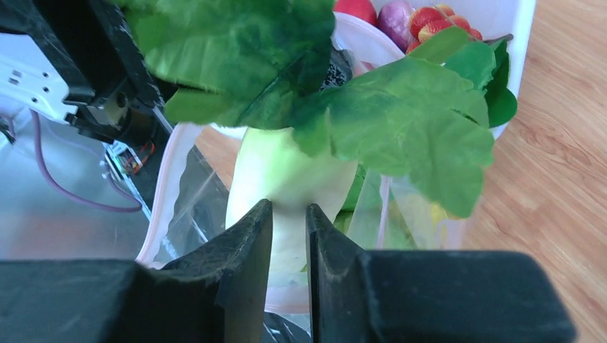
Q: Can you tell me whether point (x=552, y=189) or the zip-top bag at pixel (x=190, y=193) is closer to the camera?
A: point (x=552, y=189)
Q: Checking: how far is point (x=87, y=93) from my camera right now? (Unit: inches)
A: about 4.3 inches
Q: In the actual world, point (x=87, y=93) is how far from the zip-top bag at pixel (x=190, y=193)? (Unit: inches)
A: about 16.5 inches
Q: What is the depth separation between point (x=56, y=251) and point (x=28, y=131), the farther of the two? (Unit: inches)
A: about 3.5 inches
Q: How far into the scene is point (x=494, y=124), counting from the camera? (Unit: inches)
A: about 9.9 inches
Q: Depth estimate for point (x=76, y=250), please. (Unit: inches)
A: about 21.7 inches
